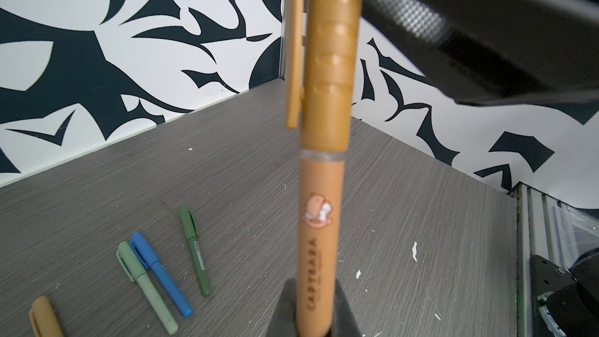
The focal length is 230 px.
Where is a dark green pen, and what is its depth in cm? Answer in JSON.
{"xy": [184, 212], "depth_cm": 35.9}
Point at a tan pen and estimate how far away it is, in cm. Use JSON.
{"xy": [46, 326], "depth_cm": 24.2}
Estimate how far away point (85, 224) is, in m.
0.33
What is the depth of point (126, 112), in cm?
48.3
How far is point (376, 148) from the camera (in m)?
0.57
